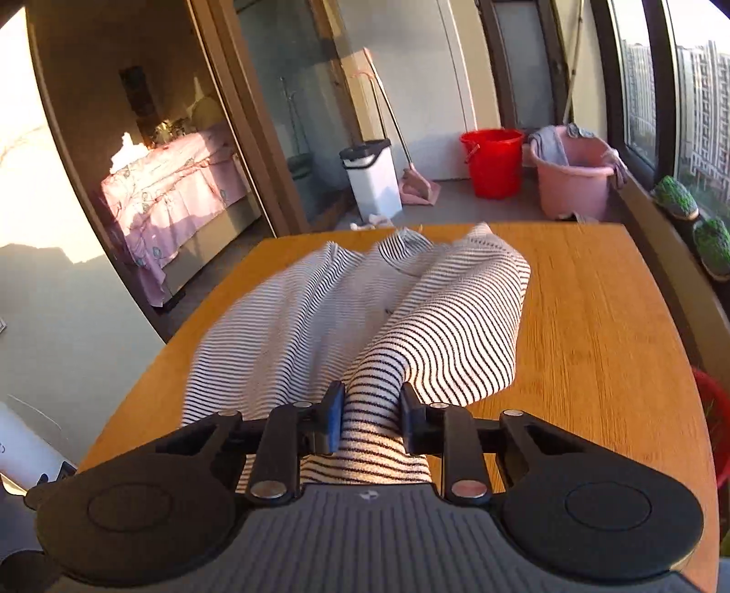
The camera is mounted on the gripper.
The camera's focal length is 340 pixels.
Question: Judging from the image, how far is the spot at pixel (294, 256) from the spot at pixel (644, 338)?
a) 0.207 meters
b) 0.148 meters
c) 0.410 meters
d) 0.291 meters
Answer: c)

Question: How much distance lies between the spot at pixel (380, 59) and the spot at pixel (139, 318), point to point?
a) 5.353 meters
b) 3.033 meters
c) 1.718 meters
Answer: c)

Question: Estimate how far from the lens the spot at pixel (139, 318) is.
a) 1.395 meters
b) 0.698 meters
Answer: b)

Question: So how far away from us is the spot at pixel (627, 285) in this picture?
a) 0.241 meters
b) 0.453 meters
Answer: a)

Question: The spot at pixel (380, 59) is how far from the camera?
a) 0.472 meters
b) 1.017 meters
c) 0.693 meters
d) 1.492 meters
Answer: d)

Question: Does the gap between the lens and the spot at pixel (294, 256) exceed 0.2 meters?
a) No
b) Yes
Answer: b)

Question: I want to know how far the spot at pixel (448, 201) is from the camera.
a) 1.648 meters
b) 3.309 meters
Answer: a)

